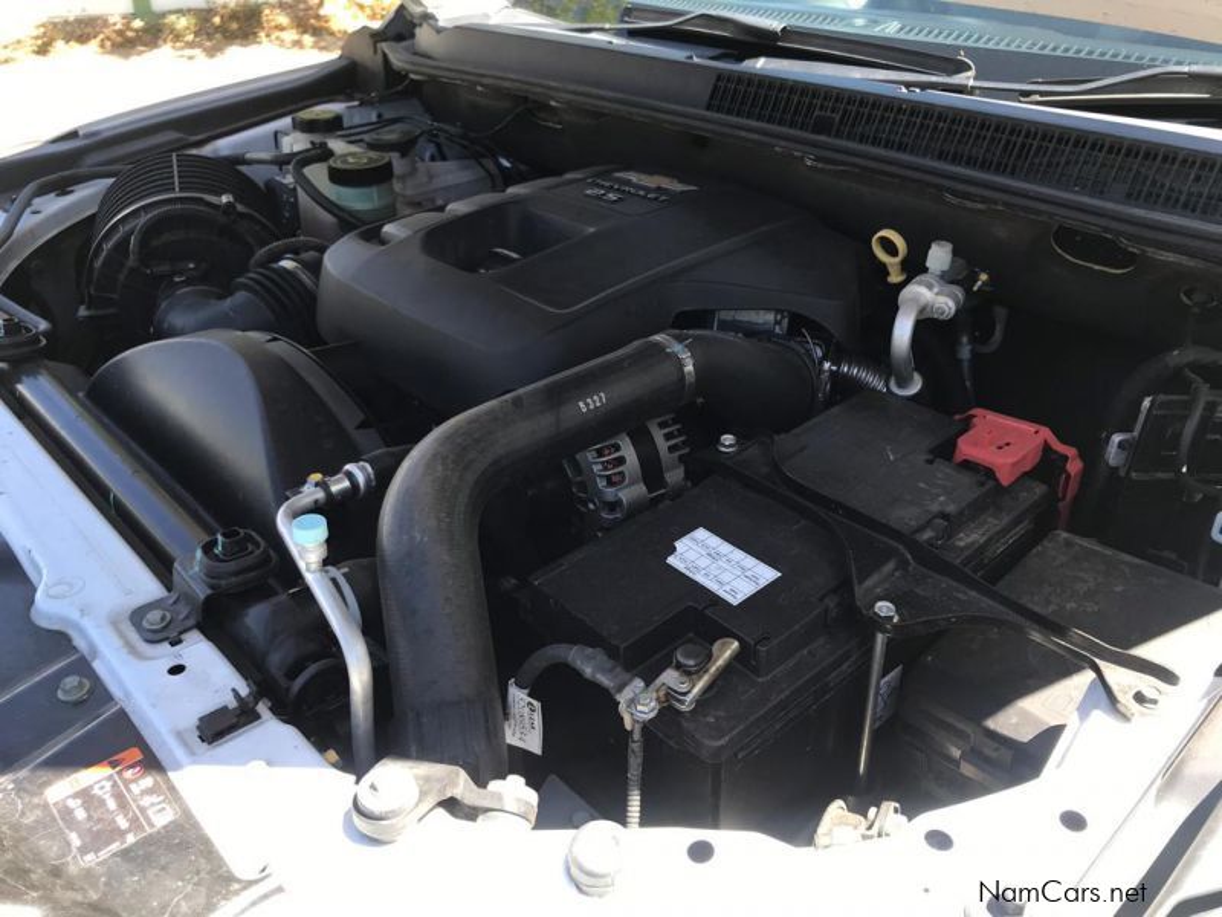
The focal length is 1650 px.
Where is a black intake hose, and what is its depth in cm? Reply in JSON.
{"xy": [488, 463], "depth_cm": 124.0}
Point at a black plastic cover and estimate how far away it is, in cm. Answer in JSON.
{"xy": [570, 275], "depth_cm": 145.4}
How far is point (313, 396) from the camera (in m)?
1.42
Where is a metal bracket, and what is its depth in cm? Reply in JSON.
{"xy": [946, 590], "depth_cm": 124.1}
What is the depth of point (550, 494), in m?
1.40
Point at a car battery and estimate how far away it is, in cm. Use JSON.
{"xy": [767, 610], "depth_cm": 122.2}
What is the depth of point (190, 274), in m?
1.86
